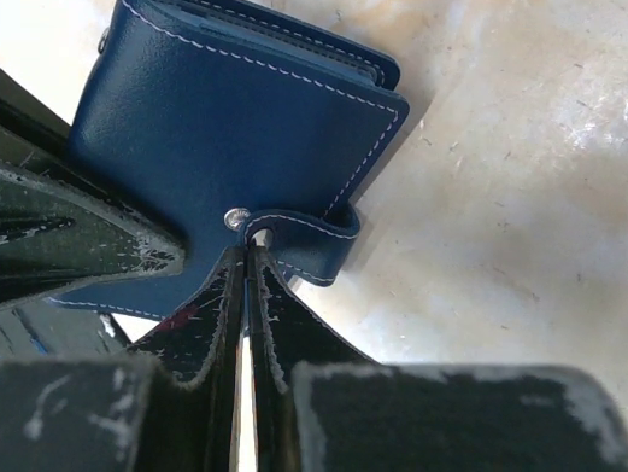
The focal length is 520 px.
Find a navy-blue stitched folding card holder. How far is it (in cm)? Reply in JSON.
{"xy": [241, 112], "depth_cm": 12.4}
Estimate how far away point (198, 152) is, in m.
0.130
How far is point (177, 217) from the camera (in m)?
0.144
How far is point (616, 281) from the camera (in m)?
0.112
